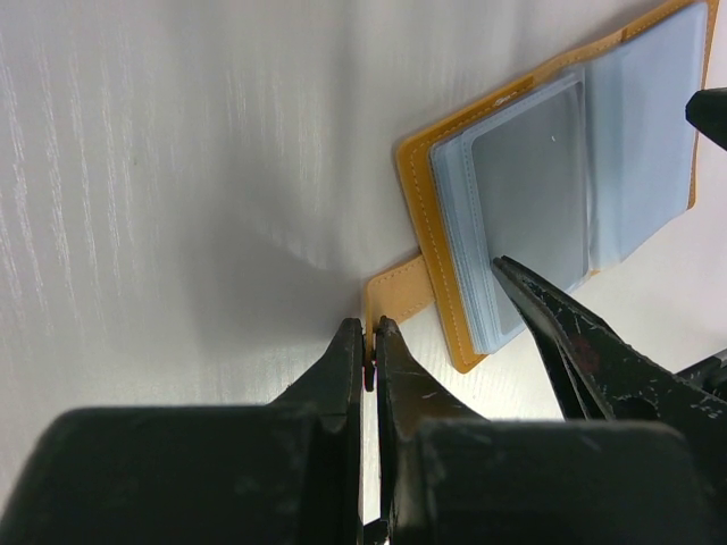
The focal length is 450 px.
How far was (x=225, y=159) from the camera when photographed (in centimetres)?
11.0

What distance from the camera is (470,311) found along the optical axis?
0.564 feet

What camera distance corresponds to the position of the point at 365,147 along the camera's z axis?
129 mm

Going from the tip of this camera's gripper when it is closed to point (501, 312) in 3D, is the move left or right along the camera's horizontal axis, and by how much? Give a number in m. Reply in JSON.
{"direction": "right", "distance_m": 0.052}

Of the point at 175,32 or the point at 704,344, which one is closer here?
the point at 175,32

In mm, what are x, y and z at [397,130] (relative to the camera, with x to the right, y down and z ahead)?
(8, -43, 132)

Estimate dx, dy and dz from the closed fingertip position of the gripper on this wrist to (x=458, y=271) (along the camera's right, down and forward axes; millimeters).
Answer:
(31, -20, 11)

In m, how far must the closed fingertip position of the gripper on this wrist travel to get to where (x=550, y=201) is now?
0.084

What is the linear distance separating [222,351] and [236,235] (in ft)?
0.114

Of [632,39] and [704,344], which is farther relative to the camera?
[704,344]

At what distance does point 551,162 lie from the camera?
161mm

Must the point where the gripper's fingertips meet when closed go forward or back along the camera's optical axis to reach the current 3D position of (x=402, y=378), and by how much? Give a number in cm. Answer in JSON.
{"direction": "back", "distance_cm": 5.6}

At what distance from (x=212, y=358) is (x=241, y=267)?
2.8cm

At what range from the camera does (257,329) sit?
131 millimetres

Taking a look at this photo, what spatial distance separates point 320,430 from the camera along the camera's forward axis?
0.040 m

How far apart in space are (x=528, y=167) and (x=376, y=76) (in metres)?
0.066

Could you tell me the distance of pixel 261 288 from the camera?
128mm

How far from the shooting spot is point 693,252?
0.270 m

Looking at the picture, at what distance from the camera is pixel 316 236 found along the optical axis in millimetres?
131

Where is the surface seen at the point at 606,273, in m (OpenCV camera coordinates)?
(0.120, 0.000, 0.224)

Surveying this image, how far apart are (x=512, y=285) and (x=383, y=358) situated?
0.060m

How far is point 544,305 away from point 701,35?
14.5 centimetres

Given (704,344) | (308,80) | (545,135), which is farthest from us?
(704,344)

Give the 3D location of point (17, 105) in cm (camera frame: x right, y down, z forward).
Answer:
(-6.9, -3.3, 8.6)

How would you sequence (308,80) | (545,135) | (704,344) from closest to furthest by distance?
(308,80) < (545,135) < (704,344)

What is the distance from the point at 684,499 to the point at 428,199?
0.121 metres

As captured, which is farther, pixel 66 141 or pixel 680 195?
pixel 680 195
